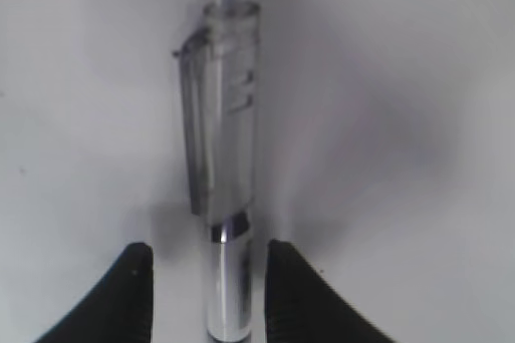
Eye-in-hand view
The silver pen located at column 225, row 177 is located 3.1 centimetres from the end effector's fingertips.
